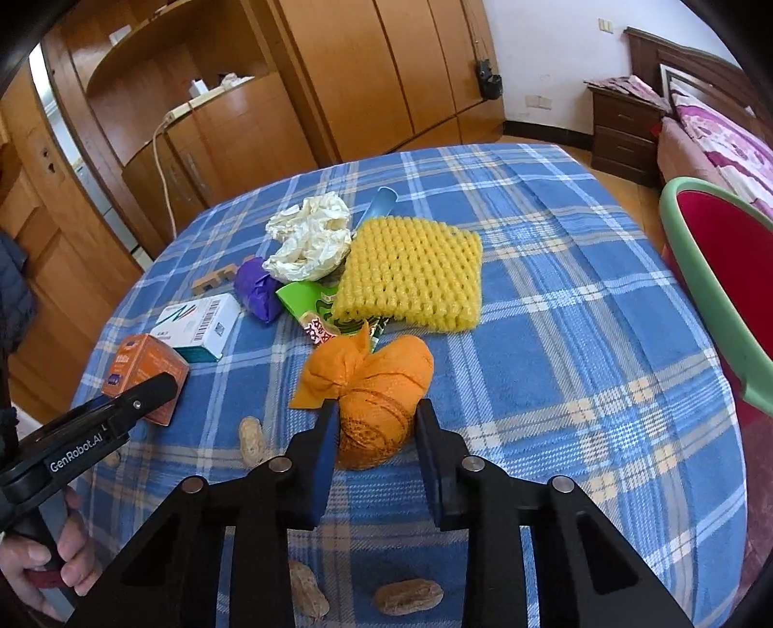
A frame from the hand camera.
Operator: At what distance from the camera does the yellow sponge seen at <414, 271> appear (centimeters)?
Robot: about 15.6 centimeters
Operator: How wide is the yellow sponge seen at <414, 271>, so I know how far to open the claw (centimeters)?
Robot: about 7.5 centimeters
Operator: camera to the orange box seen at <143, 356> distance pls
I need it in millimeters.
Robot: about 143 millimeters
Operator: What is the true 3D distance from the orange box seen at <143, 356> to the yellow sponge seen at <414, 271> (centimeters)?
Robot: about 17.3 centimeters
